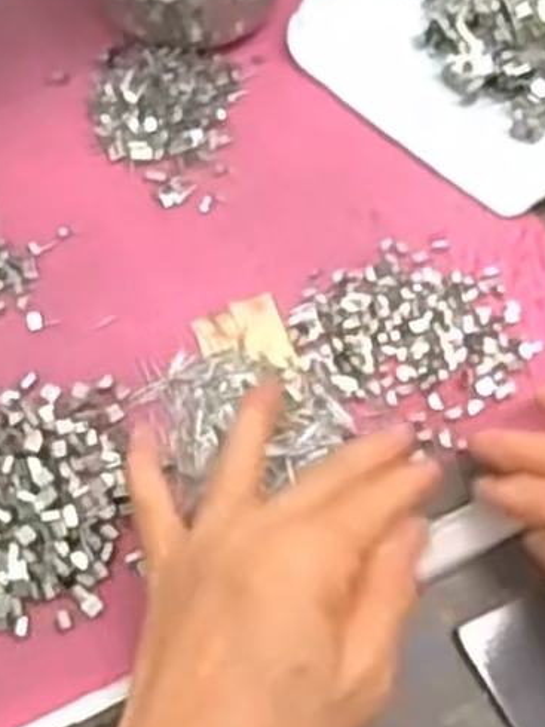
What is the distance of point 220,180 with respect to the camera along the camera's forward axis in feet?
1.64

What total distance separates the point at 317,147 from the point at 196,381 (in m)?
0.13

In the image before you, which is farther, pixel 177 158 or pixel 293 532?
pixel 177 158

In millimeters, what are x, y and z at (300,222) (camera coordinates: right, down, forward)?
(12, -61, 494)

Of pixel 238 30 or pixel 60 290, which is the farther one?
pixel 238 30

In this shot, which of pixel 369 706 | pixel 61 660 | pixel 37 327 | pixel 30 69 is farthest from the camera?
pixel 30 69

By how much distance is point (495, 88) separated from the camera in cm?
52.1

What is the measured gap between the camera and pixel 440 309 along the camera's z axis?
1.541ft

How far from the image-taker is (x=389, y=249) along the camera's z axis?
0.49 meters

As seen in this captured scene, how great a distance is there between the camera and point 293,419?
17.60 inches

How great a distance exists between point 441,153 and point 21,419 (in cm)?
21.9

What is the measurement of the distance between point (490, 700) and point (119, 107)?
11.52 inches

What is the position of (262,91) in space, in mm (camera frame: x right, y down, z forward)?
(-5, -124, 521)

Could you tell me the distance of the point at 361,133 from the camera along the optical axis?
0.52m

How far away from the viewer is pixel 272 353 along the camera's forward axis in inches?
18.22

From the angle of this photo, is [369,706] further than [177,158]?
No

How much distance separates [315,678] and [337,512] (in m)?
0.05

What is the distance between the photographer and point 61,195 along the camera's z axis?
0.50m

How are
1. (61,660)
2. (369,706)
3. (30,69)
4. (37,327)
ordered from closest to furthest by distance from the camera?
(369,706) < (61,660) < (37,327) < (30,69)

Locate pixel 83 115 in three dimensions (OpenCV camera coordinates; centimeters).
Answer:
(-8.6, -11.3, 52.0)

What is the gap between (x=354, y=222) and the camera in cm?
49.7

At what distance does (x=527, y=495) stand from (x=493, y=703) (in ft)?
0.25

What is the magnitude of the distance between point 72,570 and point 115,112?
8.27 inches
